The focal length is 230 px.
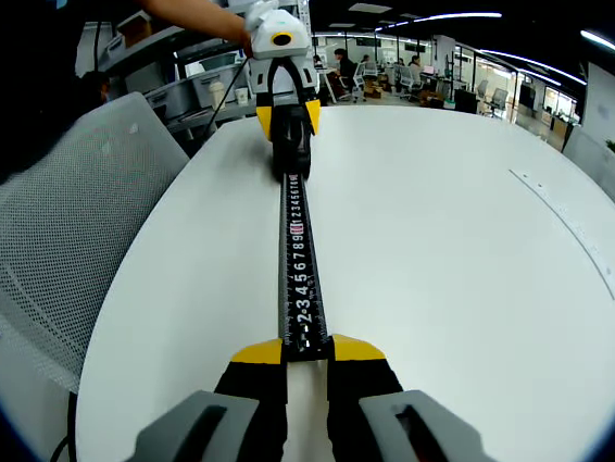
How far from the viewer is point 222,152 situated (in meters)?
0.39

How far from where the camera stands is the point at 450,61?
11.287ft

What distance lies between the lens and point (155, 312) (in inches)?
5.94

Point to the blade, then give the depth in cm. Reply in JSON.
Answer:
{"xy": [299, 254], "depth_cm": 17.2}

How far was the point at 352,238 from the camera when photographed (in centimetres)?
19.6

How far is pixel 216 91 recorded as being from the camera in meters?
0.94

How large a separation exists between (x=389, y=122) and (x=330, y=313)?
472 millimetres

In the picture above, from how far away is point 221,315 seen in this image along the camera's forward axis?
14.9 centimetres

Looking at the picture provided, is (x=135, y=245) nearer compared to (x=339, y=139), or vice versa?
(x=135, y=245)

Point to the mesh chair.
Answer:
(57,233)

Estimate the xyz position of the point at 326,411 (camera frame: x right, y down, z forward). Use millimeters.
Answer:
(10, 99, 97)

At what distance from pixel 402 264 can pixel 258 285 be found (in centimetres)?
11.3

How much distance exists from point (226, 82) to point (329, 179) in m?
1.21

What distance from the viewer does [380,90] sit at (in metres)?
4.25

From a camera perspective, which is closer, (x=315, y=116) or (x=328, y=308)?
(x=328, y=308)

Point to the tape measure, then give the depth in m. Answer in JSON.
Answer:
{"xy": [293, 160], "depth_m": 0.256}

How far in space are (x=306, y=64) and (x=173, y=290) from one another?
1.088 ft

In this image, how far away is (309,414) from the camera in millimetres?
97

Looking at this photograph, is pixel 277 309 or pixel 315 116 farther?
pixel 315 116

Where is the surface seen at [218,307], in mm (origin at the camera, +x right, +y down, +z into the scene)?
(-66, 56, 155)
